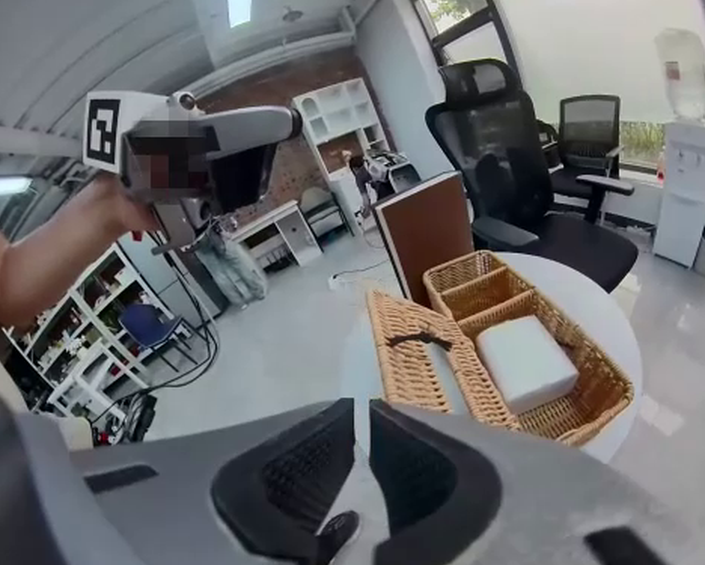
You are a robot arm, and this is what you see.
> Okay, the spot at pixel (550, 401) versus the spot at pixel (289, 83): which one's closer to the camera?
The spot at pixel (550, 401)
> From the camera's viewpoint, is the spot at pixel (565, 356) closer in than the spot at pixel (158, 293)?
Yes
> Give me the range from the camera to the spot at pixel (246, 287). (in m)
~2.57 metres
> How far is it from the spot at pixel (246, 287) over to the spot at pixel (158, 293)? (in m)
~1.10 metres
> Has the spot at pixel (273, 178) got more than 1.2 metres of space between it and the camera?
Yes
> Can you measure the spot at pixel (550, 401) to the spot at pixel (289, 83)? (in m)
~3.83 metres
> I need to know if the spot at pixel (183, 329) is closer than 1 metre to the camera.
No
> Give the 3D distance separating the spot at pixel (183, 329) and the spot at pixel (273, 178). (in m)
~2.31 metres
